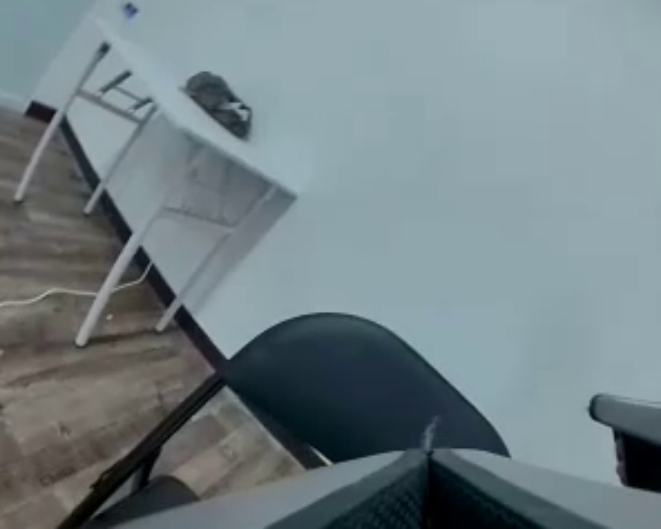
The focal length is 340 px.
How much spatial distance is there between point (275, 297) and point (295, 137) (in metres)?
0.631

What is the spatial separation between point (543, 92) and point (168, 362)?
5.657 feet

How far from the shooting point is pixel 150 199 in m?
1.590

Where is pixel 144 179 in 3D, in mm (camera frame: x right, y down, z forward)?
(-908, -408, 1613)

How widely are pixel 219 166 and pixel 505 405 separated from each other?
133.4cm

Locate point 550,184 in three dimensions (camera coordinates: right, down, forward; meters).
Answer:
(0.750, -0.301, 1.003)

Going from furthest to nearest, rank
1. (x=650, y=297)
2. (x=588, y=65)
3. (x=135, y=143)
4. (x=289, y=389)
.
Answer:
(x=135, y=143) → (x=588, y=65) → (x=650, y=297) → (x=289, y=389)

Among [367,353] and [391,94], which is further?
[391,94]

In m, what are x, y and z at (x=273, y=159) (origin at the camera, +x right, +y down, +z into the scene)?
(-0.234, -0.416, 1.364)

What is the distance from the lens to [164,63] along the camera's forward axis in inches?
62.77

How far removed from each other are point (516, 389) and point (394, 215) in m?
0.763

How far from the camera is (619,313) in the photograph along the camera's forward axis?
0.886 metres

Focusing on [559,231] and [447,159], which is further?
[447,159]

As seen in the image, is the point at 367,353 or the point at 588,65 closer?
the point at 367,353

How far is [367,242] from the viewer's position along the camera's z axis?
1.215m

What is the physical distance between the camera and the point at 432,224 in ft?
3.740

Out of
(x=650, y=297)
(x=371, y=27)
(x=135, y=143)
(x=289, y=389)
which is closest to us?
(x=289, y=389)

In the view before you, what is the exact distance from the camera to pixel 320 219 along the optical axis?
50.42 inches

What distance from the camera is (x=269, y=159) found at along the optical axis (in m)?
1.370

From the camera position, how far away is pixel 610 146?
3.051ft

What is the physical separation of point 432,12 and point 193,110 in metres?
1.003

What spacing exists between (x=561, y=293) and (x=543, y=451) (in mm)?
594

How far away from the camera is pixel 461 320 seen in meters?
1.084
